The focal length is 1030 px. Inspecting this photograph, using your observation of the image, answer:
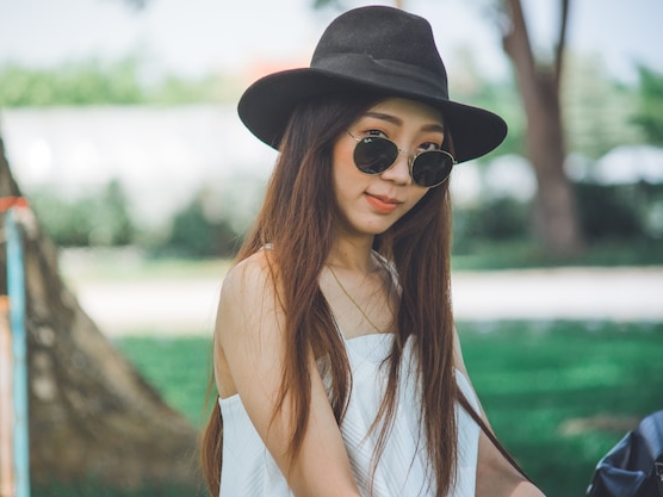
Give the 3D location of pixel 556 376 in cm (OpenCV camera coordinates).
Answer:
(168, 95, 774)

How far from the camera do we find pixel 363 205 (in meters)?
2.15

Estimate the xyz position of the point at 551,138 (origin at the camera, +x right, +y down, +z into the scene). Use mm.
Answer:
(3980, -1985, 18735)

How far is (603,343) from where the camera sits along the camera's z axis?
9.29m

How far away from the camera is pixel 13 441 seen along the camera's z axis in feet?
11.0

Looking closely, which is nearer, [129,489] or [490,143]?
[490,143]

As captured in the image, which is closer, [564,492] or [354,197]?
[354,197]

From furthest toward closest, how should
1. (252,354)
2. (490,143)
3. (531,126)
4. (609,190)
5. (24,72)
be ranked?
(24,72) > (609,190) > (531,126) > (490,143) > (252,354)

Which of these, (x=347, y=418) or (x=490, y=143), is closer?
(x=347, y=418)

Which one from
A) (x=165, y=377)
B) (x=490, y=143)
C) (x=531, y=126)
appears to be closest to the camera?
(x=490, y=143)

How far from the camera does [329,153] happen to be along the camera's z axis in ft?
6.97

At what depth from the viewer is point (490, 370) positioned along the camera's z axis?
8046mm

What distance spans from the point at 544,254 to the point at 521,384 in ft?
37.9

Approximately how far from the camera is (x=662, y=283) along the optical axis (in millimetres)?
14539

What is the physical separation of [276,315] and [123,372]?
8.71ft

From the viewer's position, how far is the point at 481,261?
64.8 ft

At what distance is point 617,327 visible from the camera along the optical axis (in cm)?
1024

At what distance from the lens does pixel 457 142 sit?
2.44 m

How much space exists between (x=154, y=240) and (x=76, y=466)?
1956 centimetres

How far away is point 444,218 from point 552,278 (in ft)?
46.4

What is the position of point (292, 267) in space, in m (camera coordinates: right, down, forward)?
(-0.08, 0.04, 2.02)

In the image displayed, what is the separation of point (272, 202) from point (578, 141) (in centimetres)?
5178

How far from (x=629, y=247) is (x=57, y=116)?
726 inches
